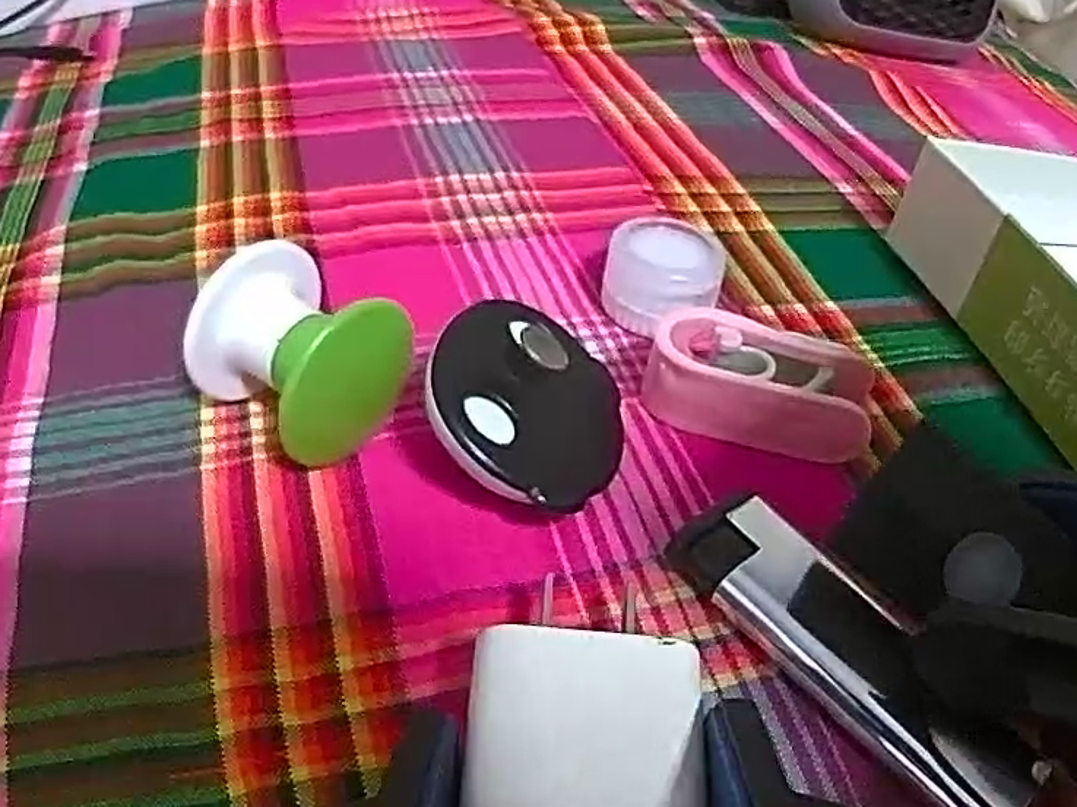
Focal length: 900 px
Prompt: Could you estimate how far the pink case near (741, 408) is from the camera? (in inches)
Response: Maybe 7.0 in.

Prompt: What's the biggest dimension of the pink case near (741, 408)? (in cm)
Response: 4.4 cm.

